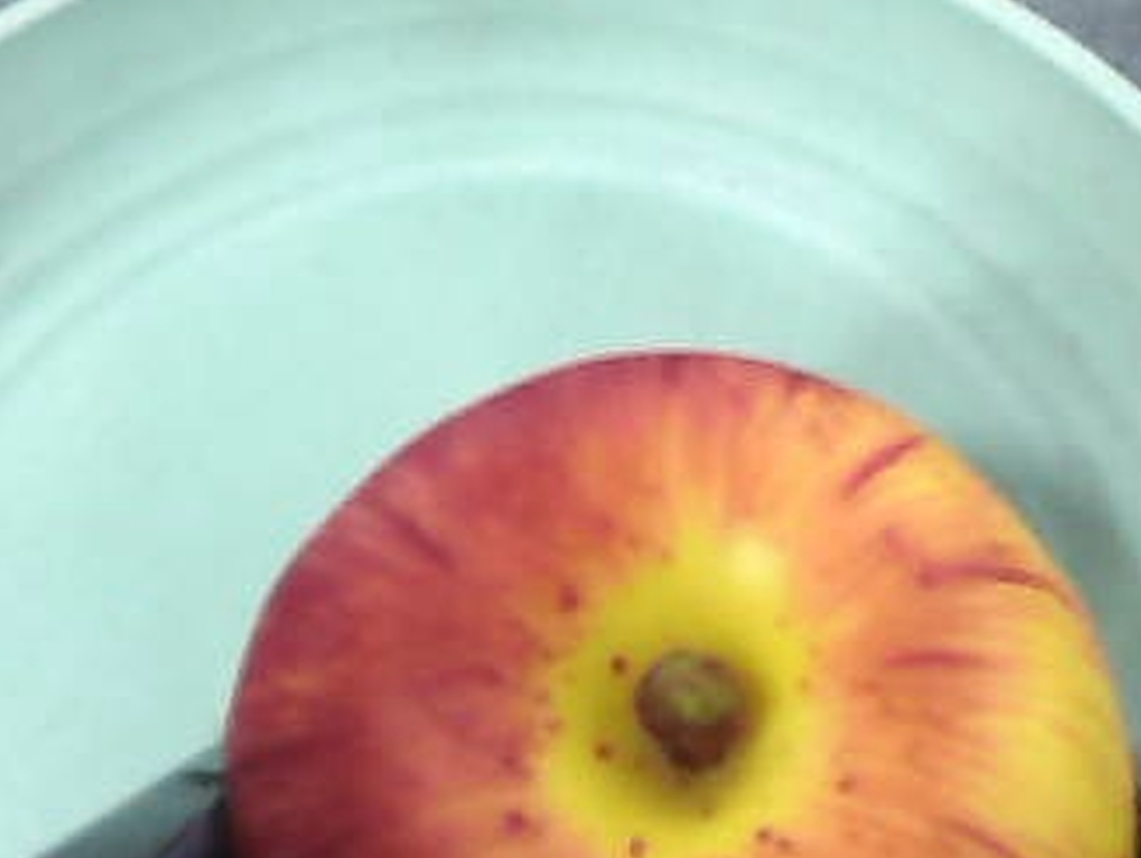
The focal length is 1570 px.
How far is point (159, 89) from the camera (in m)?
0.200
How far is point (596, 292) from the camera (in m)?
0.192
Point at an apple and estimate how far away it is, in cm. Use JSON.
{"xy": [680, 786], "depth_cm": 10.3}
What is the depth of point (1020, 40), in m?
0.165
